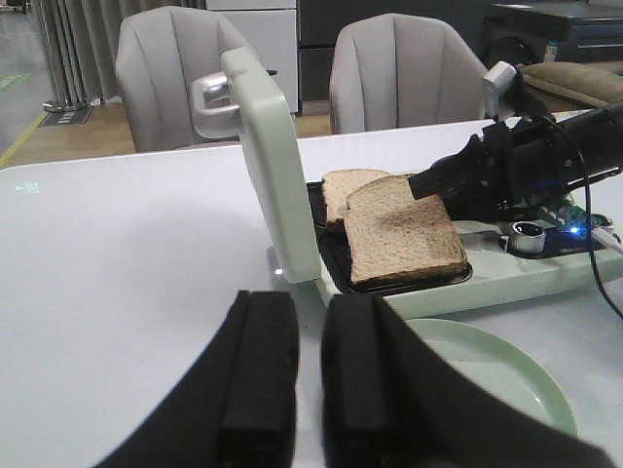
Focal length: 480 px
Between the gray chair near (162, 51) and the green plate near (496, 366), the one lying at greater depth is the gray chair.
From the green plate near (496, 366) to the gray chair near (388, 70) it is 45.9 inches.
